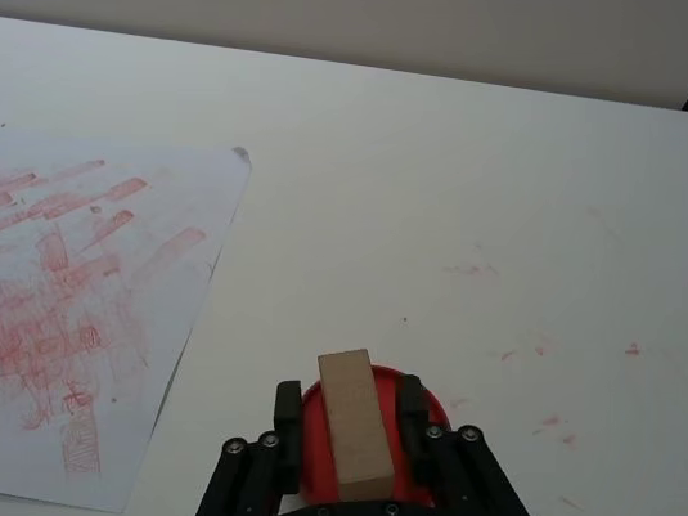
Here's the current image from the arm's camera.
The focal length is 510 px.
> the surface at <513, 161> further than 500 mm from cam
no
> Is the surface at <12, 37> farther from the camera than the surface at <633, 413>?
yes
> The light-brown wooden stamp seen at <353, 425> is it farther from camera than the white table seen at <543, 189>?
no
> Measure the light-brown wooden stamp seen at <353, 425> to the white table seen at <543, 189>, straight line. (in millimeters) Answer in a sentence.
A string stretched from the light-brown wooden stamp seen at <353, 425> to the white table seen at <543, 189> would measure 214 mm.
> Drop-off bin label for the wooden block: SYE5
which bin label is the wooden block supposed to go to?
The wooden block should go to bin SYE5.
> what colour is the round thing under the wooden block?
Red
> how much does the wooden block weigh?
I can't tell its weight from a photo.
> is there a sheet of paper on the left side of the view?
Yes, there's a sheet of paper on the left.
